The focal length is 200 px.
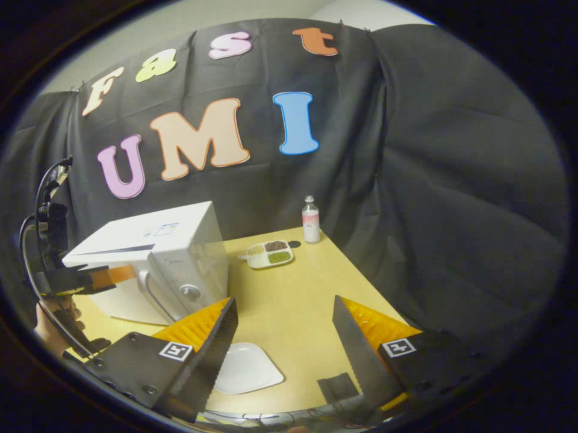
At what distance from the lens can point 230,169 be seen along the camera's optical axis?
70.7 cm

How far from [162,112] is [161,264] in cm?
69.5

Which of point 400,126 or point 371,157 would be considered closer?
point 400,126

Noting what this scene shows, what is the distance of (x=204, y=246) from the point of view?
0.38 m

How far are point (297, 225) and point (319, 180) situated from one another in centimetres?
24.4

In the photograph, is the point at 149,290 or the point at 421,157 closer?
the point at 149,290

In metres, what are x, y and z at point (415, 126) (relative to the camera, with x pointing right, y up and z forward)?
(0.504, 0.406, 0.560)

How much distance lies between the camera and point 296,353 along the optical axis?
0.29m

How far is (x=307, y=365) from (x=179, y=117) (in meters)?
0.94

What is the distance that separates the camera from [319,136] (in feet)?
2.39

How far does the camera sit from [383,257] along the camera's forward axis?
941 mm

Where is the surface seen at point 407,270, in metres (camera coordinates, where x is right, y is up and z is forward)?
(0.587, -0.299, 0.787)

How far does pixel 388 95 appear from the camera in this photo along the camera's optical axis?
2.042 ft

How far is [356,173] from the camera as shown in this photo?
822 mm

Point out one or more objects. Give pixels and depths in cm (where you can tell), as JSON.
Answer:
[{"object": "table", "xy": [294, 283], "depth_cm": 51.1}, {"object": "knob", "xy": [190, 291], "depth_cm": 31.8}, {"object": "small bottle", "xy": [310, 219], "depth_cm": 67.7}, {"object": "microwave", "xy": [180, 240], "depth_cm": 30.8}, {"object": "white plate", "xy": [246, 367]}]

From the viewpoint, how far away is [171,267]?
0.30 m

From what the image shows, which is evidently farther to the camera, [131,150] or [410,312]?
[410,312]

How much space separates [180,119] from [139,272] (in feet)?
2.12
